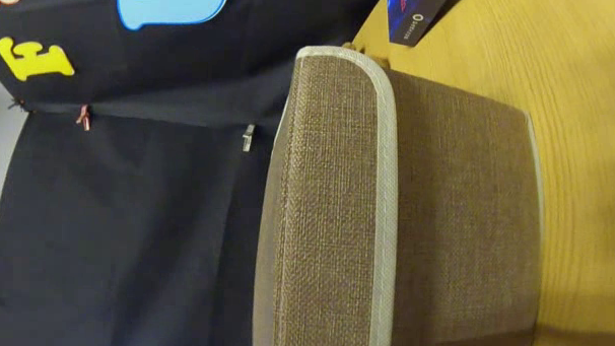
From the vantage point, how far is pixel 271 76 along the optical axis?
104.8cm

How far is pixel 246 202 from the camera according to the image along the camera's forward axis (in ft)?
3.653

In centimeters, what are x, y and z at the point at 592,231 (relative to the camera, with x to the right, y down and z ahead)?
(16.9, 3.1, 14.3)

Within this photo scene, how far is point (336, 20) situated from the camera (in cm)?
79.2

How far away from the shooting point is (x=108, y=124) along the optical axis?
1158 millimetres

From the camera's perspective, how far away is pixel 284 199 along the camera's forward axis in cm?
13.5

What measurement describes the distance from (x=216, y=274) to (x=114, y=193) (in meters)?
0.504

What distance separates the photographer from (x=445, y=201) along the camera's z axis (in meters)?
0.166

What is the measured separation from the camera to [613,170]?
0.134 m

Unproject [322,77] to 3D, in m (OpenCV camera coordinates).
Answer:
(0.006, -0.053, 0.155)

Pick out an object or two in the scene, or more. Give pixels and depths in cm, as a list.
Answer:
- tan woven storage box (404, 258): 15.0 cm

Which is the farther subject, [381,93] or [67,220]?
[67,220]

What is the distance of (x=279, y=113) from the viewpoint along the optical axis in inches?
47.01

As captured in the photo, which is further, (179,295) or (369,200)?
(179,295)

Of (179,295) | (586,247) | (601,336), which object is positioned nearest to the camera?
(601,336)

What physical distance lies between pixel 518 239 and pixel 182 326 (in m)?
1.040

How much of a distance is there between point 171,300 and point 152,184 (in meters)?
0.461

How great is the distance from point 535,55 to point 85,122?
1427 millimetres
